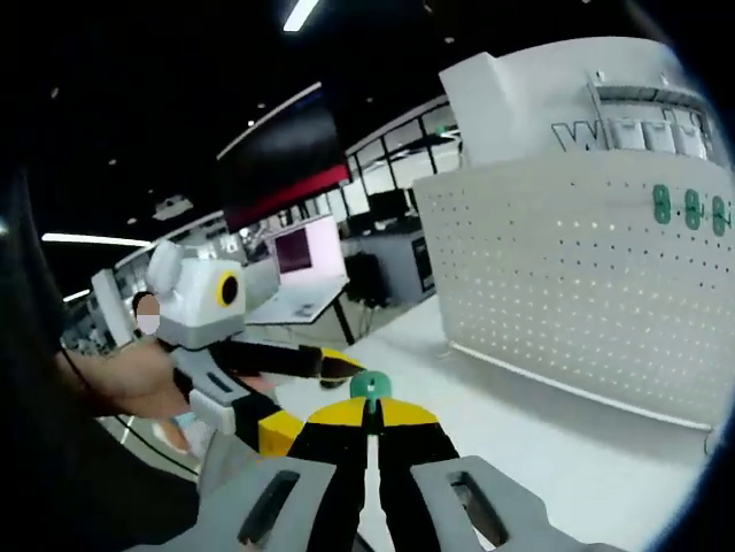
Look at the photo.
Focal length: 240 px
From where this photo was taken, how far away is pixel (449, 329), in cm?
52.3 cm

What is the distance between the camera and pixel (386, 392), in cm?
12.7 cm

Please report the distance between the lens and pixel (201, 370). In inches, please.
4.6 in

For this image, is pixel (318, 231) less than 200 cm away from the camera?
yes

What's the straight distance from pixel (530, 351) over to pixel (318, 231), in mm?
754 mm

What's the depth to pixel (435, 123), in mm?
3246 mm

